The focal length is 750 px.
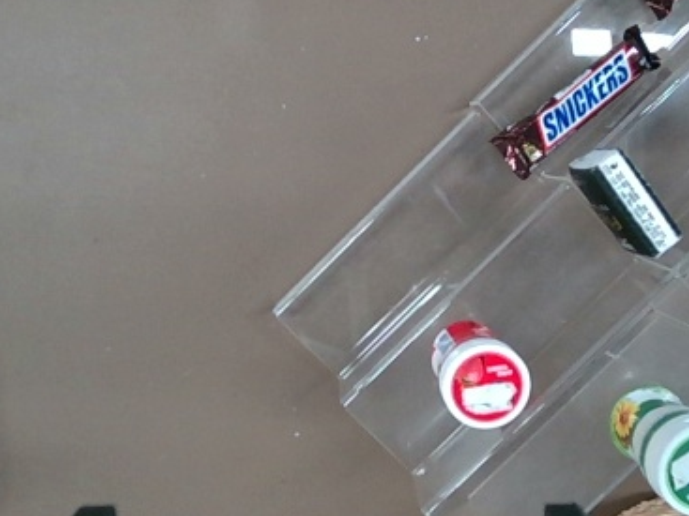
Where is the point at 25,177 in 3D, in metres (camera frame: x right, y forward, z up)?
(-0.249, 0.598, 0.063)

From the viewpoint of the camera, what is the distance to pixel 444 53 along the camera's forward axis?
1.908ft

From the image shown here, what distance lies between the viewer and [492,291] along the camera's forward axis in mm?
594

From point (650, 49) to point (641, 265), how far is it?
0.17 metres

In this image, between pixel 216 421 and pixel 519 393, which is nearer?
pixel 519 393

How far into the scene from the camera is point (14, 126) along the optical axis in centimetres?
59.3

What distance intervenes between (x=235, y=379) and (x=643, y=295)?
0.33 metres

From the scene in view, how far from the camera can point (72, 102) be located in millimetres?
590

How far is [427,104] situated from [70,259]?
0.31 meters

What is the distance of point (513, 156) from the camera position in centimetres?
52.0

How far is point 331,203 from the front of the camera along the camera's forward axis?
59.6 centimetres

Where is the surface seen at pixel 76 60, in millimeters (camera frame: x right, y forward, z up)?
(-206, 586, 152)

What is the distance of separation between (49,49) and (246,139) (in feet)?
0.53

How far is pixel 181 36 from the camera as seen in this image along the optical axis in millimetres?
582

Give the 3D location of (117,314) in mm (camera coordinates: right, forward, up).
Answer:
(-182, 609, -45)

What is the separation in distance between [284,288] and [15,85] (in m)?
0.26

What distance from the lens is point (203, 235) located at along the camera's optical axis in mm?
600

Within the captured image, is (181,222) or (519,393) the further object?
(181,222)

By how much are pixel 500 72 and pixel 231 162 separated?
223mm

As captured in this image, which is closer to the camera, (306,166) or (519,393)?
(519,393)

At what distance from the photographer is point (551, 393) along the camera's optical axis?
1.704ft
